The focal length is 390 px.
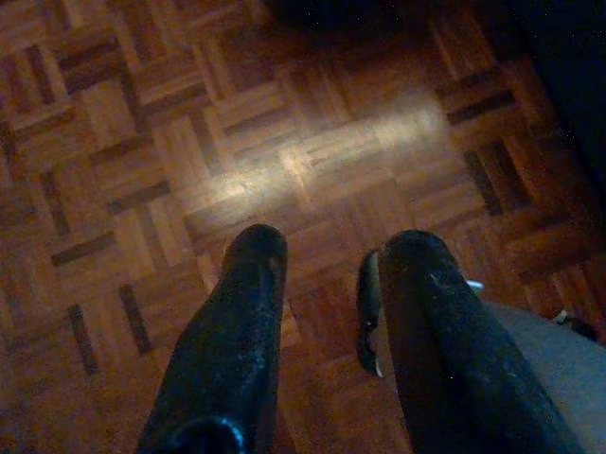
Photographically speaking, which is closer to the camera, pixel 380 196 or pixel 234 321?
pixel 234 321

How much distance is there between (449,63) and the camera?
0.653 metres

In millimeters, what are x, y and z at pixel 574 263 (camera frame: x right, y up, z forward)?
(442, -61, 617)

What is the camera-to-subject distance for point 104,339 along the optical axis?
2.123ft

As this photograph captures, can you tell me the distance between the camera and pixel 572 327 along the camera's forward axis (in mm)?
607

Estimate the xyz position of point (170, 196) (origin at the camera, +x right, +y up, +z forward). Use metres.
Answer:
(-0.234, 0.052, 0.658)

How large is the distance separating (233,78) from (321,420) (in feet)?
1.978

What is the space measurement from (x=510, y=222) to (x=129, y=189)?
656 mm

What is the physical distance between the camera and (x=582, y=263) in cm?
61.6

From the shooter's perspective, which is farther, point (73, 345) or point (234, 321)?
point (73, 345)

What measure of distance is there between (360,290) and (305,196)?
183mm

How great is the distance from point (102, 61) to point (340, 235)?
532mm

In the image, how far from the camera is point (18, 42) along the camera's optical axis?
697 mm

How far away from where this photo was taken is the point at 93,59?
2.241 feet

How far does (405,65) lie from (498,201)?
0.283m

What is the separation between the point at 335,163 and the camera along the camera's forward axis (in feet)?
2.123

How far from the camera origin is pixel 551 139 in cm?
63.2

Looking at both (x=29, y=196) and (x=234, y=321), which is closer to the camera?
(x=234, y=321)

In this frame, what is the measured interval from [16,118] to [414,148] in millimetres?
716

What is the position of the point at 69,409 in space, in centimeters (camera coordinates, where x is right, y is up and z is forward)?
(-40.3, -31.3, 64.1)

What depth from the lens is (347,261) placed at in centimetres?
63.2
